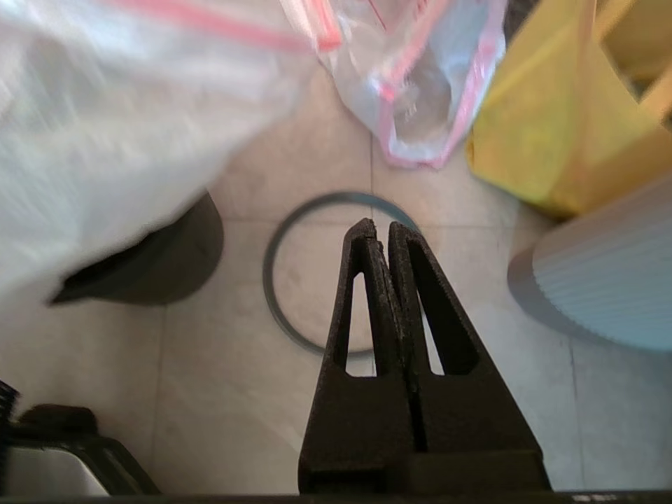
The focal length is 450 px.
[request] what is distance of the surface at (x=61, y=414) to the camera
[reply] Approximately 55.4 centimetres
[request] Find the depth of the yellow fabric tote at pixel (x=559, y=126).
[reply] Approximately 56.4 centimetres
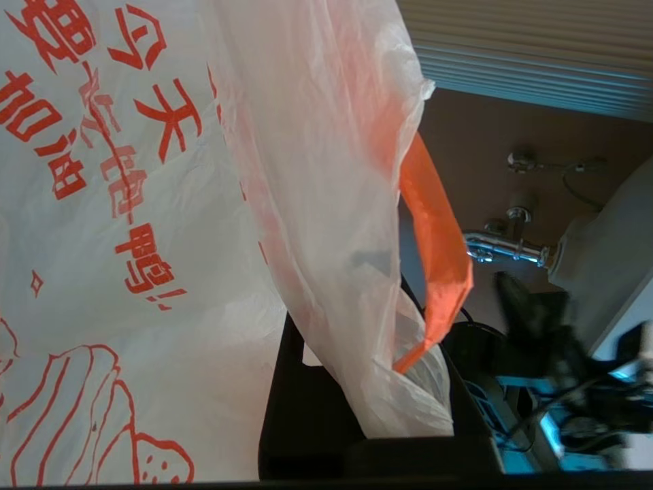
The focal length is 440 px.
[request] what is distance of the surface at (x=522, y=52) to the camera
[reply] Approximately 49.9 centimetres
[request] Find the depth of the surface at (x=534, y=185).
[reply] Approximately 90.2 centimetres
